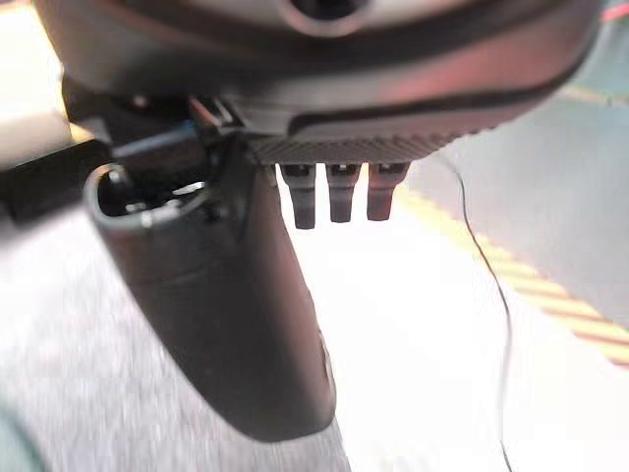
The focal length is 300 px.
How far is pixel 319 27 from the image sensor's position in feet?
0.123

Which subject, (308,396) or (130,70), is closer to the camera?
(130,70)

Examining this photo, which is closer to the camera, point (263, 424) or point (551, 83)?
point (551, 83)

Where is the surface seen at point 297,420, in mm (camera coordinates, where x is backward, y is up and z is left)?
(-83, -49, 4)

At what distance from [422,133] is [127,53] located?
0.152 ft

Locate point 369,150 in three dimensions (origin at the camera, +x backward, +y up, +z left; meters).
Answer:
(-0.069, 0.022, -0.013)

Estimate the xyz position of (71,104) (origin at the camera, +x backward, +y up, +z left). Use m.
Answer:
(-0.045, 0.021, 0.037)

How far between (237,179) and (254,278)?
0.063 feet

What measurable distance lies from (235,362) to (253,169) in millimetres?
41

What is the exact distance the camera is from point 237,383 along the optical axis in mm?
68

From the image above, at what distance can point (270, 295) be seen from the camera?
0.202 ft

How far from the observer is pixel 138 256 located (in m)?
0.050

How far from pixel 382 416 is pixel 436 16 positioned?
17.10 inches

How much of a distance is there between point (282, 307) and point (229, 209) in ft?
0.084

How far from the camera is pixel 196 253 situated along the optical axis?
52 millimetres

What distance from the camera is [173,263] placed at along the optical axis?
0.052m

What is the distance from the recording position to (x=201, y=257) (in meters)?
0.052

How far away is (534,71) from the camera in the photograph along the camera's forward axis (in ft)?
0.144

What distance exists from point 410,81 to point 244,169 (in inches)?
1.22

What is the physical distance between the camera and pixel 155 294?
2.14 inches

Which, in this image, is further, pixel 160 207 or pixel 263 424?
pixel 263 424
